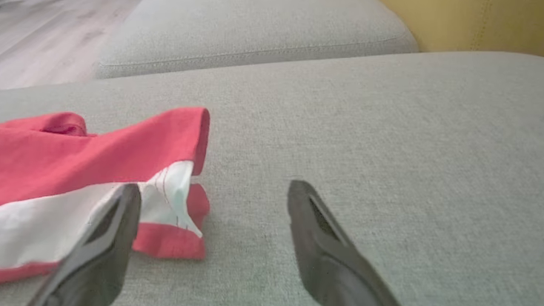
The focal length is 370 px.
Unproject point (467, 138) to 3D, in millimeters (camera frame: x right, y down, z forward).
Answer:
(136, -10, 283)

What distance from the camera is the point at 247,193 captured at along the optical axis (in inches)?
9.03

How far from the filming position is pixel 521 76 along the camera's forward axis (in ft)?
1.257

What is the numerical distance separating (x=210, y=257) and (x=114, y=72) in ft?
1.586

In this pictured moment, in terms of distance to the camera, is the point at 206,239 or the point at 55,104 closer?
the point at 206,239

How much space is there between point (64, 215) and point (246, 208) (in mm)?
102

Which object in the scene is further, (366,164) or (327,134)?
(327,134)

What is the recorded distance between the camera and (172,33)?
612 mm

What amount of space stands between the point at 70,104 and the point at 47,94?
6.4 cm

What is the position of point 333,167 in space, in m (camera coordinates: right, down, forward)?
(0.039, 0.010, 0.252)

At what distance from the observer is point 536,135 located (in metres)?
0.289

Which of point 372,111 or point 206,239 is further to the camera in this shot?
point 372,111

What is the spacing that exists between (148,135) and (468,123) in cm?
24.0

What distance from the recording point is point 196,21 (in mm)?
639

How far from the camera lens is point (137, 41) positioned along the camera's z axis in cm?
60.4

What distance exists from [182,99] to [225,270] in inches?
7.83

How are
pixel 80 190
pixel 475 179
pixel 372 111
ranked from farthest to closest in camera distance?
pixel 372 111
pixel 475 179
pixel 80 190

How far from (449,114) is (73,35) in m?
2.127

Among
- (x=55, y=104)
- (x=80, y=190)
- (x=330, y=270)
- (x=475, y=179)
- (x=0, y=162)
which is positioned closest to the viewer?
(x=330, y=270)

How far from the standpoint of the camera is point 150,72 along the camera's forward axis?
1.895ft

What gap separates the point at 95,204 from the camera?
178mm

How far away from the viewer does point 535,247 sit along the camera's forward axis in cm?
20.5

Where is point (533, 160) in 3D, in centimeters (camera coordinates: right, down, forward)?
(16.8, 0.5, 26.4)
